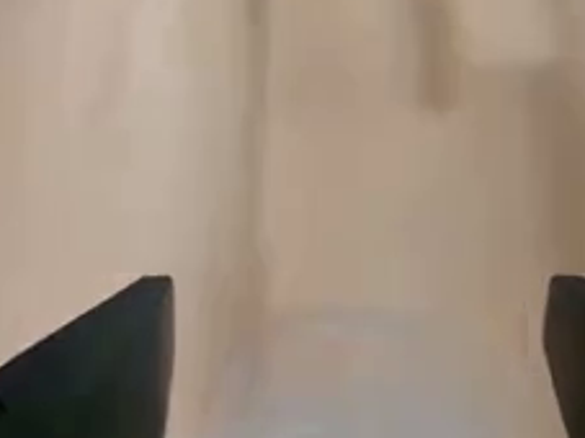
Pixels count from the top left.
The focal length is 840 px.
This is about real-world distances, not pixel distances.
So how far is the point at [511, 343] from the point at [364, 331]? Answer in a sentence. A string stretched from the point at [511, 343] to the point at [364, 331] would measure 5.4 centimeters.
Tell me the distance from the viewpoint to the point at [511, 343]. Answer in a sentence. The point at [511, 343] has a depth from the camera of 31.1 centimeters.
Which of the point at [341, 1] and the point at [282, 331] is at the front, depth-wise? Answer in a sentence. Between the point at [341, 1] and the point at [282, 331], the one that comes first in depth is the point at [282, 331].
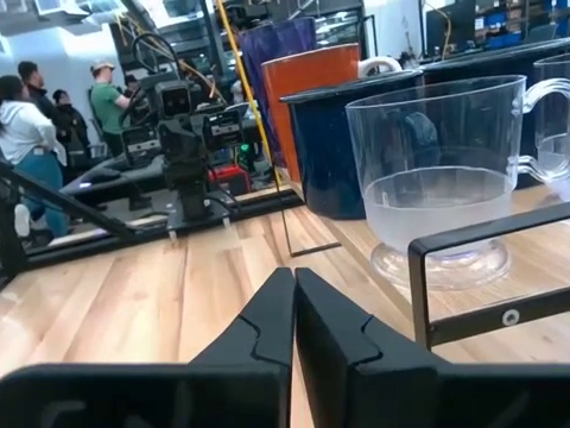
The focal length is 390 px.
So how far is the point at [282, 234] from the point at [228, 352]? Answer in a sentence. A string stretched from the point at [282, 234] to the point at [228, 352] would measure 60.8 centimeters.
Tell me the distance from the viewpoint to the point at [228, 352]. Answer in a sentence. The point at [228, 352] has a depth from the camera of 6.1 centimeters.
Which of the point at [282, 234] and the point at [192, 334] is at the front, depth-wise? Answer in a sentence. Between the point at [282, 234] and the point at [192, 334], the one that comes first in depth is the point at [192, 334].
